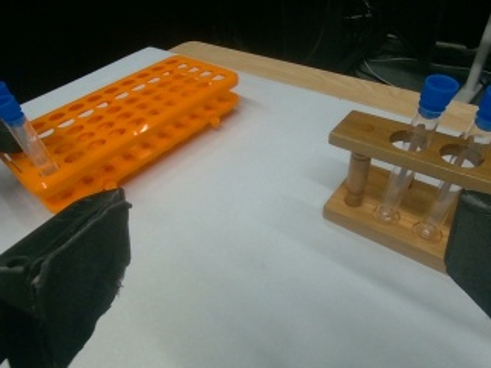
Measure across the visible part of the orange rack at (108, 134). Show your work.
Real size ~ 23.8 cm
Opposite edges: (19, 179), (237, 77)
Apparent size = sqrt((237 - 19)**2 + (179 - 77)**2) = 241 px
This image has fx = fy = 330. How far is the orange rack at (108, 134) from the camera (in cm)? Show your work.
Depth = focal length * real size / apparent size = 330 * 23.8 / 241 = 32.6 cm
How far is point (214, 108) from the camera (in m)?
0.390
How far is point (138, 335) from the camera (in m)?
0.220
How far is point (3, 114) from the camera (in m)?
0.238
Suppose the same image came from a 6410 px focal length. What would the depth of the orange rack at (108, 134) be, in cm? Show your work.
Depth = focal length * real size / apparent size = 6410 * 23.8 / 241 = 633.0 cm
